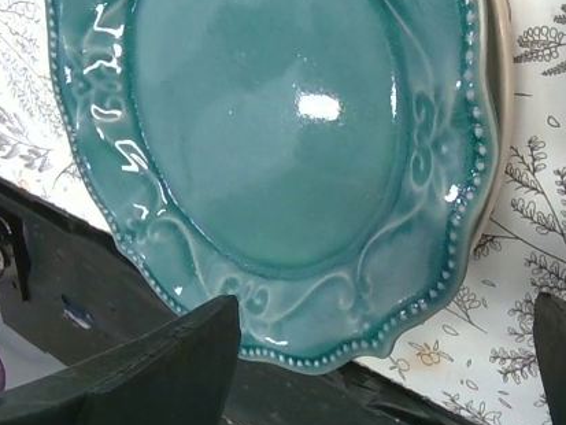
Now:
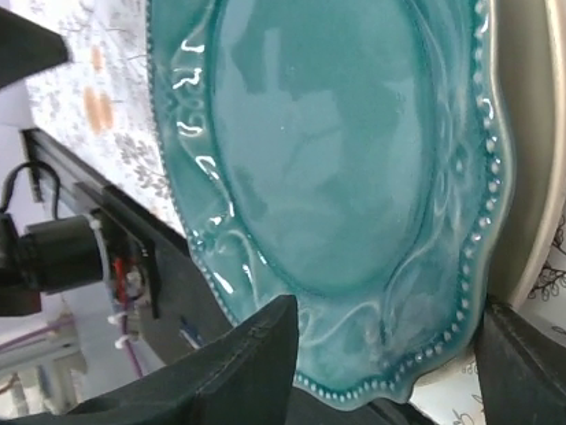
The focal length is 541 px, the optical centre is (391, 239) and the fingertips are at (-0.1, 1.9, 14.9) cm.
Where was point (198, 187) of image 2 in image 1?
[120, 173]
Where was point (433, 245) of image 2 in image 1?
[414, 216]
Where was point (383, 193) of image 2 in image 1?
[349, 173]
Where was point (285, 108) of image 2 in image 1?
[232, 93]
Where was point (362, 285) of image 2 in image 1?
[327, 258]
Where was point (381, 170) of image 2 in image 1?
[348, 152]
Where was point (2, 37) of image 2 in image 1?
out of view
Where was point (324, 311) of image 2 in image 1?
[284, 286]
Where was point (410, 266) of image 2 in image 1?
[385, 237]
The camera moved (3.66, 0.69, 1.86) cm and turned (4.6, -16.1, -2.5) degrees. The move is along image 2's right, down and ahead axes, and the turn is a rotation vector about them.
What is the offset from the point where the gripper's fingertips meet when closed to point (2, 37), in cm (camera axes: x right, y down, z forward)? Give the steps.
Match in image 1: out of view, so can't triangulate
Estimated depth: about 25.4 cm
Right of the camera: about -18.6 cm
Down from the camera: about -9.6 cm
From the fingertips = (right, down, depth) - fingertips = (-18.6, -9.6, 25.4) - (-0.1, 1.9, 14.9) = (-18.5, -11.5, 10.5) cm
Would the fingertips close on that exact spot? no
